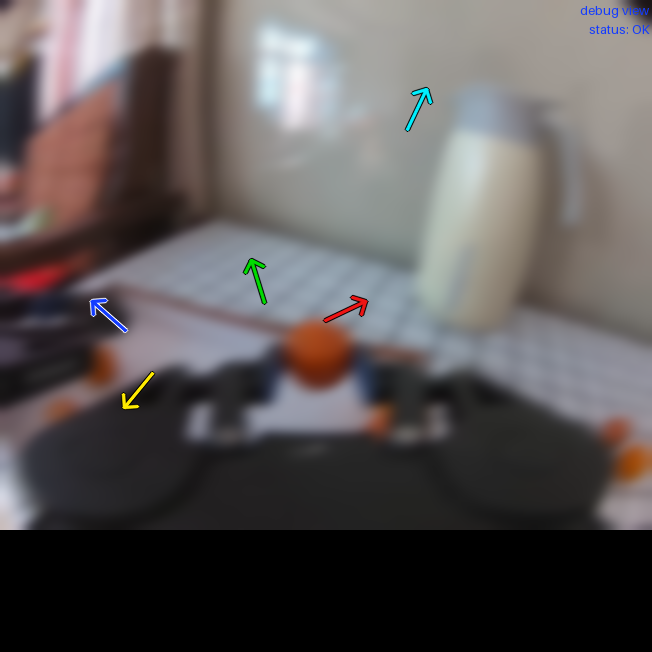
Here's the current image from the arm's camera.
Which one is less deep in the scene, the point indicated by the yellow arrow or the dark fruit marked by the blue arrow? the point indicated by the yellow arrow
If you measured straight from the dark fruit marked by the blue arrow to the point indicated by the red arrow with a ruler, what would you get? 30.2 centimetres
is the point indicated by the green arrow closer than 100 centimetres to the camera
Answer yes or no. yes
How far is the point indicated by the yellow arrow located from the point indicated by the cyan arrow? 47.3 centimetres
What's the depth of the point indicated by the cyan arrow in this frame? 36.1 centimetres
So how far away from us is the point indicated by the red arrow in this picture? 38.0 centimetres
